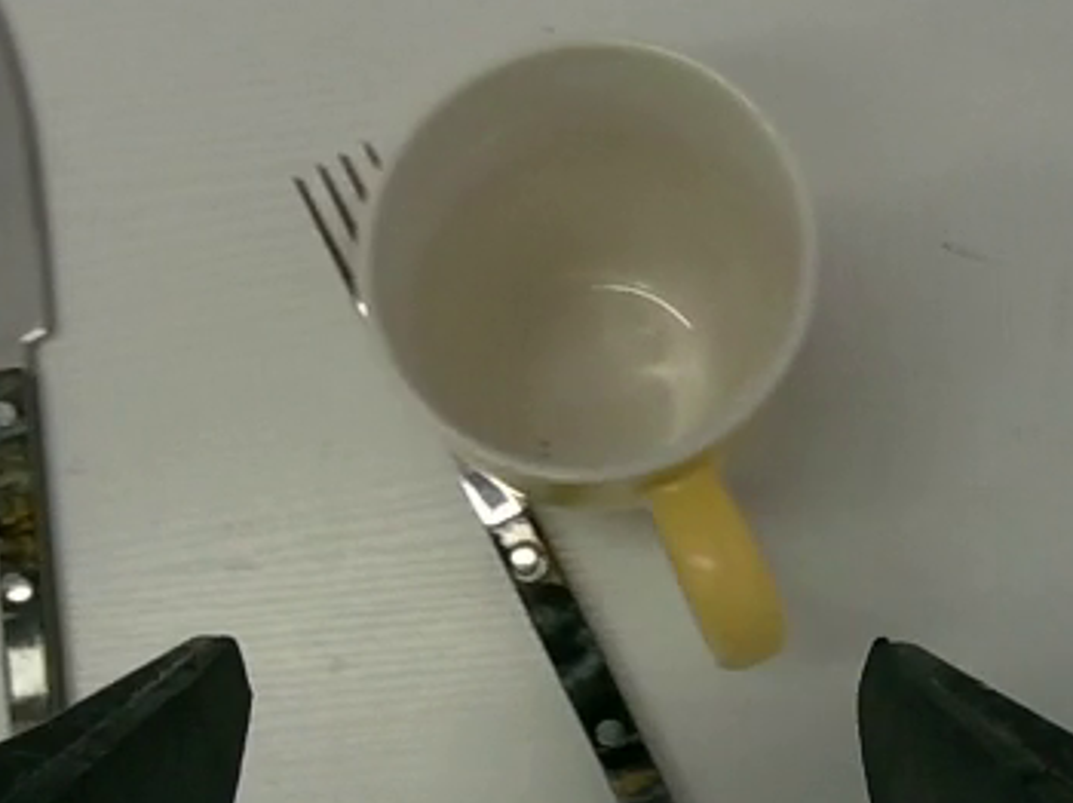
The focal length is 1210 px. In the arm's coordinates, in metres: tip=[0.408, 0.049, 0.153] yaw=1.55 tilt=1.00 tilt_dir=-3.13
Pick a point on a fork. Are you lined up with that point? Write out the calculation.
Fork: pixel (617, 746)
Spot straight below the gripper: (594, 664)
Offset right in the picture ≈ 0.005 m
Offset up in the picture ≈ -0.020 m
Picture right, in the arm's axes = (cos(yaw), sin(yaw)) = (cos(1.55), sin(1.55)) = (0.021, 1.000)
Picture up, in the arm's axes = (-sin(yaw), cos(yaw)) = (-1.000, 0.021)
Move = offset right · picture right + offset up · picture up = 0.005 · (0.021, 1.000) + (-0.020) · (-1.000, 0.021) = (0.020, 0.005) m
New position = tip + move = (0.408, 0.049) + (0.020, 0.005) = (0.428, 0.054) m
Distance to move = √(0.020² + 0.005²) = 0.021 m
Lined up (within 0.02 m)? 0.021 ≥ 0.02, so no
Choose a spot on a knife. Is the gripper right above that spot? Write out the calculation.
Knife: pixel (13, 381)
Spot straight below the gripper: (594, 664)
Offset right in the picture ≈ -0.152 m
Offset up in the picture ≈ 0.075 m
Picture right, in the arm's axes = (cos(yaw), sin(yaw)) = (cos(1.55), sin(1.55)) = (0.021, 1.000)
Picture up, in the arm's axes = (-sin(yaw), cos(yaw)) = (-1.000, 0.021)
Move = offset right · picture right + offset up · picture up = -0.152 · (0.021, 1.000) + 0.075 · (-1.000, 0.021) = (-0.078, -0.150) m
New position = tip + move = (0.408, 0.049) + (-0.078, -0.150) = (0.330, -0.101) m
Distance to move = √((-0.078)² + (-0.150)²) = 0.169 m
Lined up (within 0.02 m)? 0.169 ≥ 0.02, so no
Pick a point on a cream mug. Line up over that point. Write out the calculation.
Cream mug: pixel (602, 274)
Spot straight below the gripper: (594, 664)
Offset right in the picture ≈ 0.004 m
Offset up in the picture ≈ 0.096 m
Picture right, in the arm's axes = (cos(yaw), sin(yaw)) = (cos(1.55), sin(1.55)) = (0.021, 1.000)
Picture up, in the arm's axes = (-sin(yaw), cos(yaw)) = (-1.000, 0.021)
Move = offset right · picture right + offset up · picture up = 0.004 · (0.021, 1.000) + 0.096 · (-1.000, 0.021) = (-0.096, 0.006) m
New position = tip + move = (0.408, 0.049) + (-0.096, 0.006) = (0.312, 0.055) m
Distance to move = √((-0.096)² + 0.006²) = 0.096 m
Lined up before the move (within 0.02 m)? 0.096 ≥ 0.02, so no
